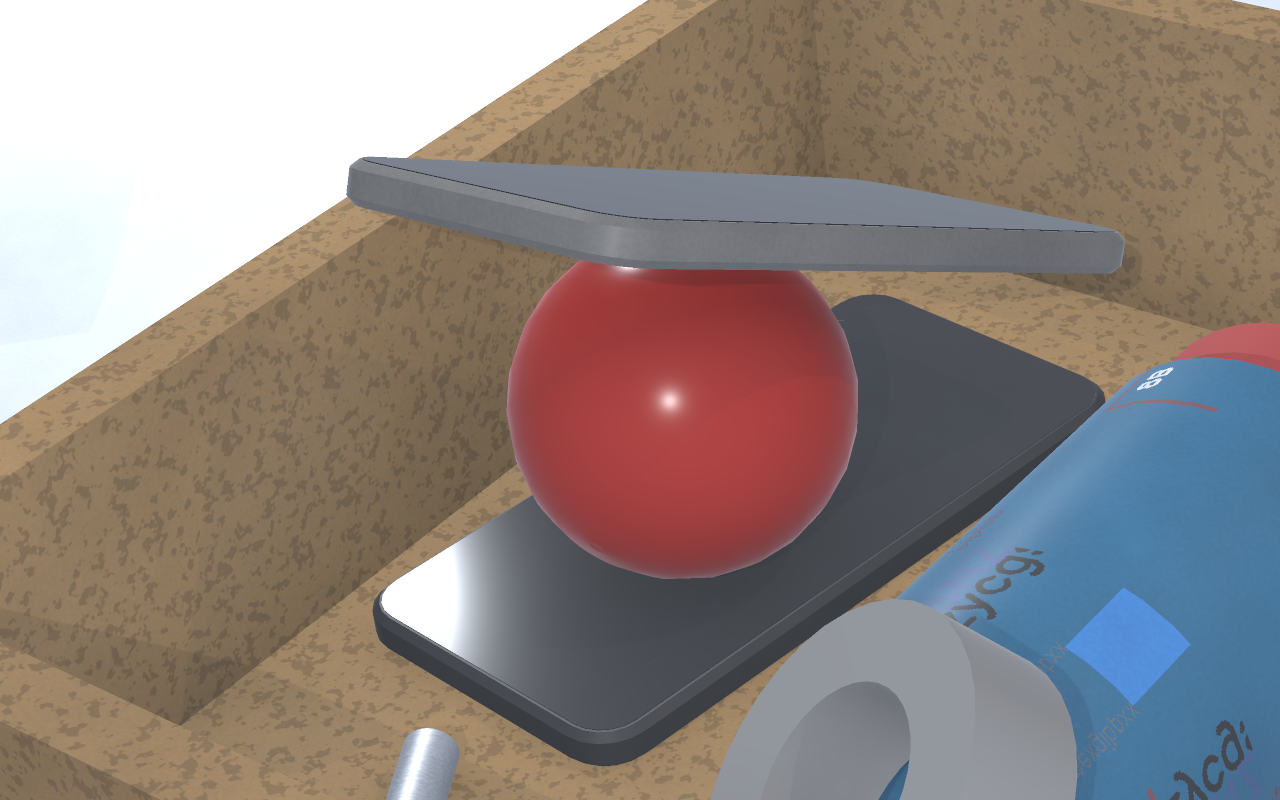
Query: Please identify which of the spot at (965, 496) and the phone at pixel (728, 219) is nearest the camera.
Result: phone at pixel (728, 219)
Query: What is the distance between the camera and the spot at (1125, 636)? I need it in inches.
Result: 18.2
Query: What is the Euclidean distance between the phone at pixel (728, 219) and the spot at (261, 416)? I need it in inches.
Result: 4.4
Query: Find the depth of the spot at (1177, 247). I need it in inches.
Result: 25.7
